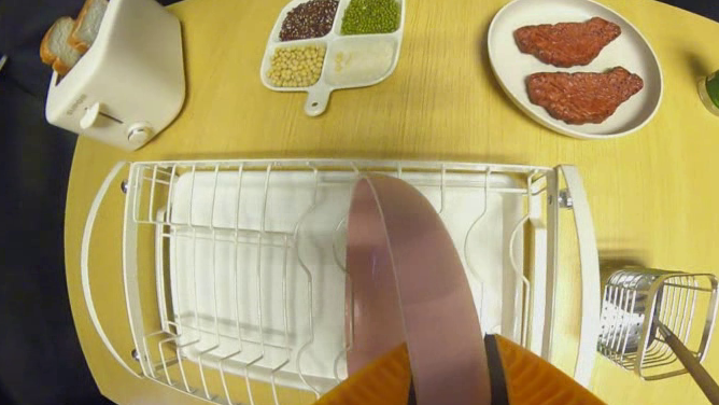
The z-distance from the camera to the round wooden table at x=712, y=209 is 24.8 cm.
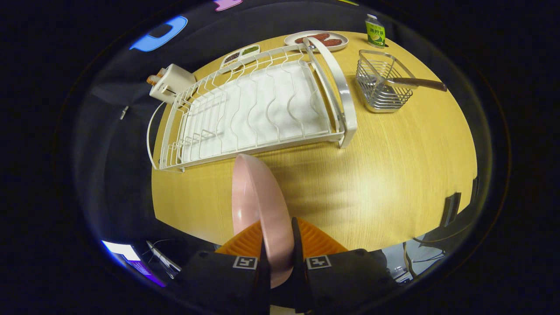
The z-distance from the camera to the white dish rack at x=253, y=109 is 27.5 cm.
